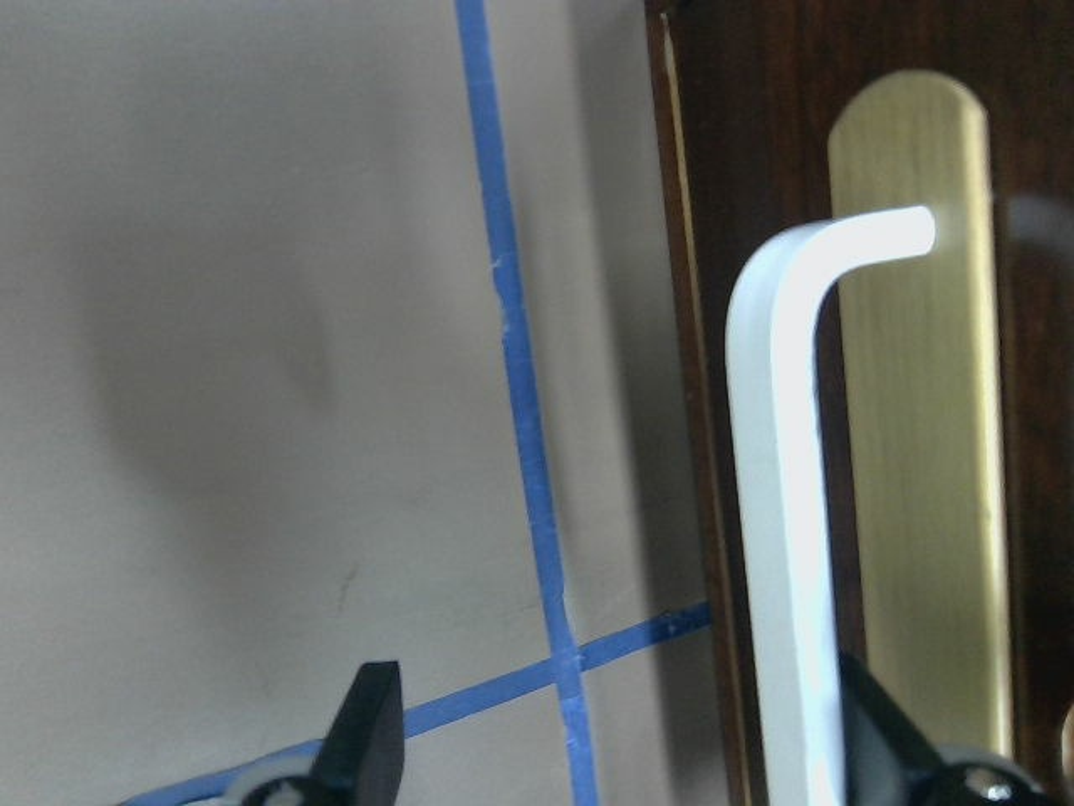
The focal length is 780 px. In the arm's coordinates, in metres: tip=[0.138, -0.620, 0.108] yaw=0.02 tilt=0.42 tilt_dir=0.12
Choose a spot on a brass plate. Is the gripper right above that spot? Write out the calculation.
Brass plate: at (908, 143)
Going straight down, the gripper lands at: (446, 556)
Offset right in the picture ≈ 0.062 m
Offset up in the picture ≈ 0.110 m
Picture right, in the arm's axes = (cos(yaw), sin(yaw)) = (cos(0.02), sin(0.02)) = (1.000, 0.020)
Picture up, in the arm's axes = (-sin(yaw), cos(yaw)) = (-0.020, 1.000)
Move = offset right × picture right + offset up × picture up = 0.062 × (1.000, 0.020) + 0.110 × (-0.020, 1.000) = (0.060, 0.111) m
New position = tip + move = (0.138, -0.620) + (0.060, 0.111) = (0.198, -0.509) m
Length of the move = √(0.060² + 0.111²) = 0.126 m
Lined up (within 0.02 m)? 0.126 ≥ 0.02, so no
